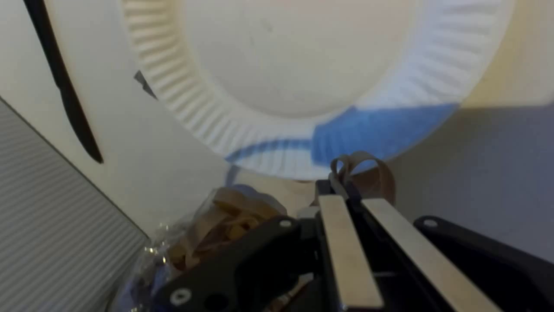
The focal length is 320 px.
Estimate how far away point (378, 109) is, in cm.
19.7
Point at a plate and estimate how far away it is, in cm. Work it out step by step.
Location: (301, 81)
Endpoints: (152, 89), (471, 89)
Size in pixels = 471 - 152 = 319 px
Physical size ~ 19.9 cm
Depth = focal length * physical size / size in pixels = 320 * 19.9 / 319 = 20.0 cm
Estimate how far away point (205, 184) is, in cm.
27.9
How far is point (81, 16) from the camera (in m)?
0.24
